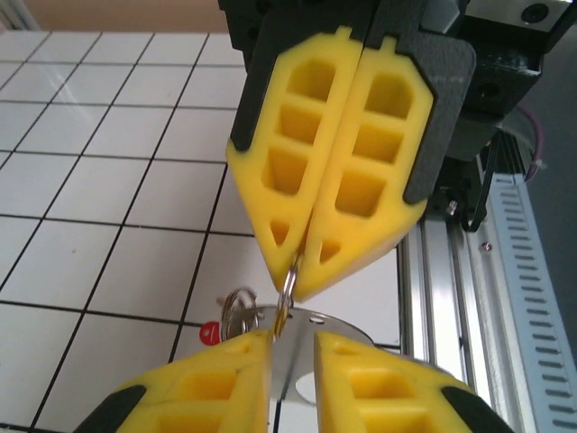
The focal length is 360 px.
A tool is carried from the key located at 209,332 straight over to the aluminium rail located at 435,289. Does it head right or left in the picture?
right
If the aluminium rail located at 435,289 started tipping sideways toward the key located at 209,332, which side of the aluminium rail located at 435,289, left or right as the camera sees it, would need a brace?
left
